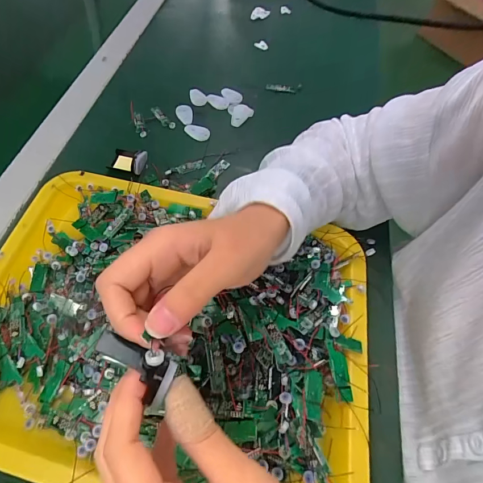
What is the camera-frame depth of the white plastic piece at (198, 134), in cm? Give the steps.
Edge pixels: (183, 130), (210, 136)
Physical span parallel to the image plane ≈ 3.6 cm
Apparent span = √((210 − 183)² + (136 − 130)²) = 28 px
Focal length ≈ 350 px
Distance from the camera = focal length × physical span ÷ apparent span = 350 × 3.6 ÷ 28 = 45.0 cm
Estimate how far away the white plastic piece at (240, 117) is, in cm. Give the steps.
Edge pixels: (239, 104), (238, 127)
Physical span parallel to the image plane ≈ 3.3 cm
Apparent span = √((239 − 238)² + (127 − 104)²) = 23 px
Distance from the camera = focal length × physical span ÷ apparent span = 350 × 3.3 ÷ 23 = 50.2 cm
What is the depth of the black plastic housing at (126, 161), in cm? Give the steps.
Edge pixels: (111, 163), (147, 163)
Physical span parallel to the image plane ≈ 4.3 cm
Apparent span = 147 − 111 = 36 px
Distance from the camera = focal length × physical span ÷ apparent span = 350 × 4.3 ÷ 36 = 41.8 cm
